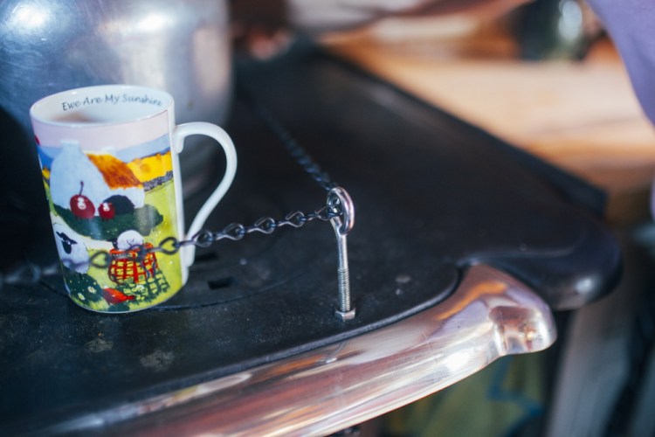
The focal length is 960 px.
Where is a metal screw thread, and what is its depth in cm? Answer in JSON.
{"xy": [344, 289], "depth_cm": 49.4}
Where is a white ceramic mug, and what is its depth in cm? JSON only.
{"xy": [119, 191], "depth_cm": 46.5}
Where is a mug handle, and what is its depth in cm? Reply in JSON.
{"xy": [218, 190], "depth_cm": 51.2}
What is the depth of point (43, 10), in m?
0.506
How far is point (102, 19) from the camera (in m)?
0.515
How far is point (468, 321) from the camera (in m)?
0.507
